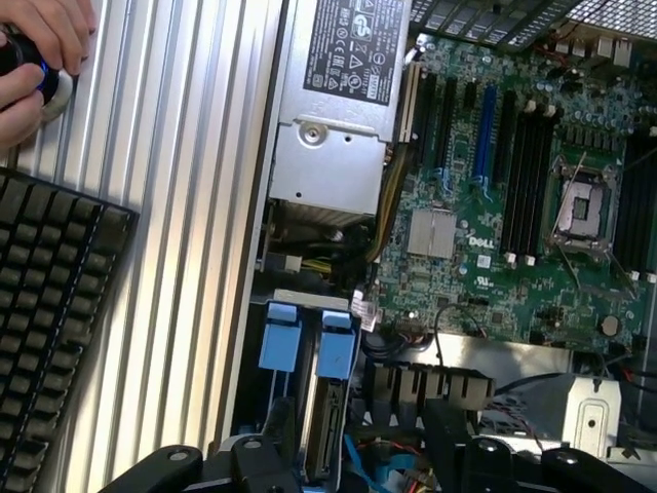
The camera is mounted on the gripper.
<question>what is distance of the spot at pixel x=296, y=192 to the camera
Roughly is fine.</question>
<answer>About 226 millimeters.</answer>
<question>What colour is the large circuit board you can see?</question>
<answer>The circuit board is green.</answer>
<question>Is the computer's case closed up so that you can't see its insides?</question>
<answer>No, the case is open and its internal parts are visible.</answer>
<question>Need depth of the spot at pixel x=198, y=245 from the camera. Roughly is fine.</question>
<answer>About 383 millimeters.</answer>
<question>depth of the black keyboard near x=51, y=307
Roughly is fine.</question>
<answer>About 334 millimeters.</answer>
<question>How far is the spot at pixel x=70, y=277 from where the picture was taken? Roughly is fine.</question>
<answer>About 334 millimeters.</answer>
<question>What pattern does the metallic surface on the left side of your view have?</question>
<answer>It has long parallel ridges or grooves running along it.</answer>
